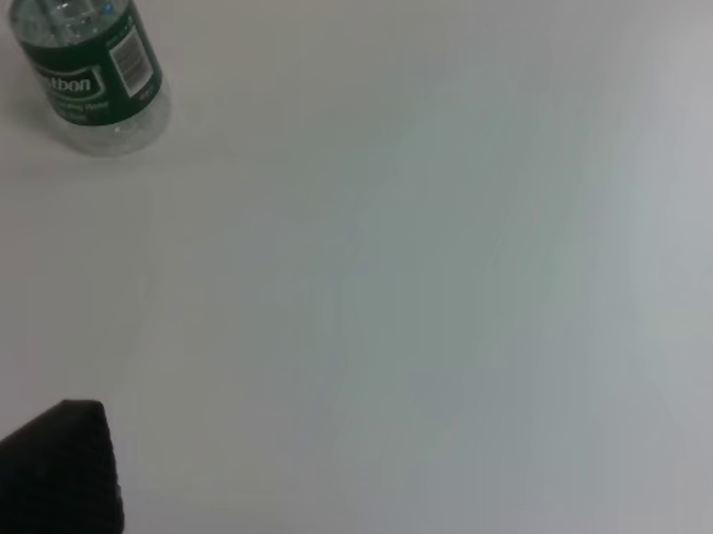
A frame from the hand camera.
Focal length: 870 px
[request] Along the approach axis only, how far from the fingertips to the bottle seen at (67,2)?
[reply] 31.1 centimeters along the approach axis.
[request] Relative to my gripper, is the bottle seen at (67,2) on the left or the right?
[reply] Should be left.
